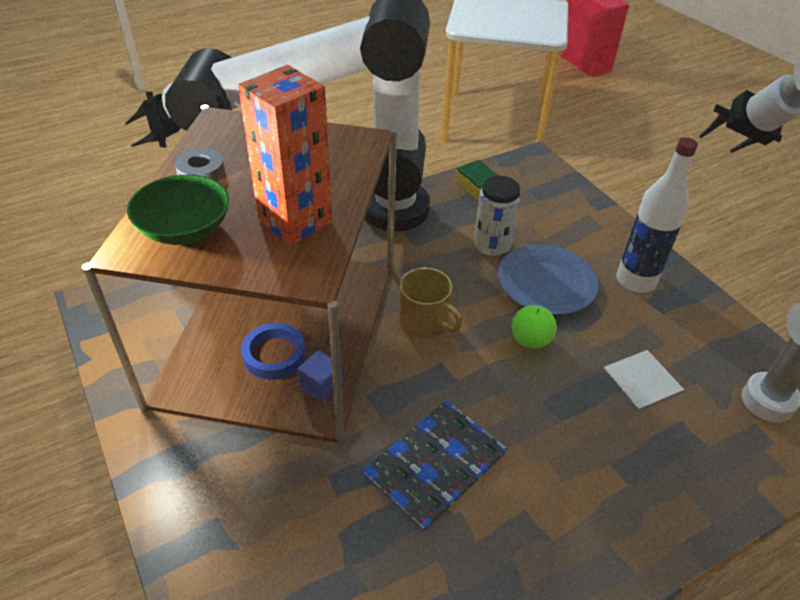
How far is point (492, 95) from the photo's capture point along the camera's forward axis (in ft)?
10.19

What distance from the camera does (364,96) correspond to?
3067 mm

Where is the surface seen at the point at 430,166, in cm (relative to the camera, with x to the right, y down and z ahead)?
(11.9, -52.2, 270.8)

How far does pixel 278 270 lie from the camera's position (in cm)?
86.6

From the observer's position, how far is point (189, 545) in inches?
36.54

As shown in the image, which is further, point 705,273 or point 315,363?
point 705,273

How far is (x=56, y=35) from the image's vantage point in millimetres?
3391

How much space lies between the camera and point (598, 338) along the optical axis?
1.21m

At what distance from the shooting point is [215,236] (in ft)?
2.98

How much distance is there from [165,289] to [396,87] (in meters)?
0.55

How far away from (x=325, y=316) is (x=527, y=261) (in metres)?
0.41

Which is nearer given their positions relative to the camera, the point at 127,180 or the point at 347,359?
the point at 347,359

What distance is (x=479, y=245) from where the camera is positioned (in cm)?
134.2

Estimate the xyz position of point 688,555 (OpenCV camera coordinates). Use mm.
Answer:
(391, 346, 938)

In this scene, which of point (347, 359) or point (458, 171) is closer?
point (347, 359)

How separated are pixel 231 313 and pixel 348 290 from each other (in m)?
0.21

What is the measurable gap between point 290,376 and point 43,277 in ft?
4.85
